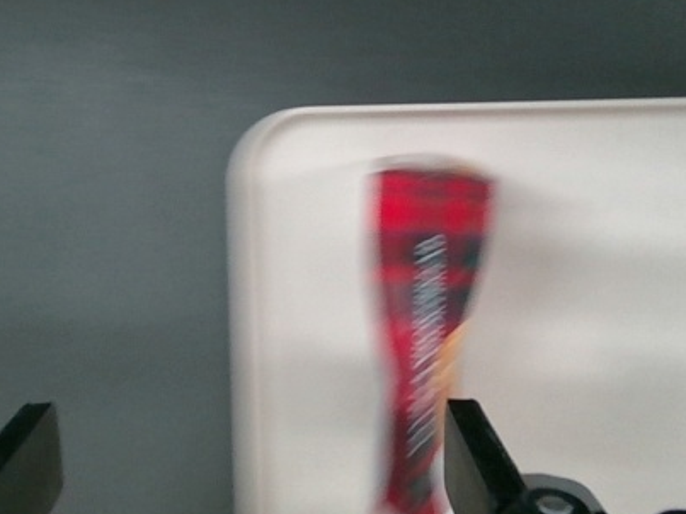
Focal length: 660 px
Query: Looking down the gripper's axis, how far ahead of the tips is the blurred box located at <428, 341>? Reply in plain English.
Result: The approach-axis offset between the TCP and the blurred box located at <428, 341> is 11.1 centimeters.
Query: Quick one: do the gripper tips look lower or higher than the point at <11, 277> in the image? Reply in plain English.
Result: The gripper tips are lower in the image.
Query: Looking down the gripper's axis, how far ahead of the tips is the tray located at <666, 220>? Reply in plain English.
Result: The approach-axis offset between the TCP and the tray located at <666, 220> is 15.3 centimeters.
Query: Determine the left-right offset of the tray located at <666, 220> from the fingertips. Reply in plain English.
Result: The left/right displacement of the tray located at <666, 220> relative to the tool tip is 19.0 centimeters to the right.
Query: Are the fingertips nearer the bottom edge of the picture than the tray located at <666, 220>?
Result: Yes.
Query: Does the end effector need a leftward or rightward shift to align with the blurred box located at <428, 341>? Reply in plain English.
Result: To center on the blurred box located at <428, 341>, the arm must translate right.
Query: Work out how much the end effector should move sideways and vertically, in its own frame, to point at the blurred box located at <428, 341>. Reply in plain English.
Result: The sideways and vertical offset from the gripper's axis to the blurred box located at <428, 341> is 6.9 centimeters to the right and 2.8 centimeters down.
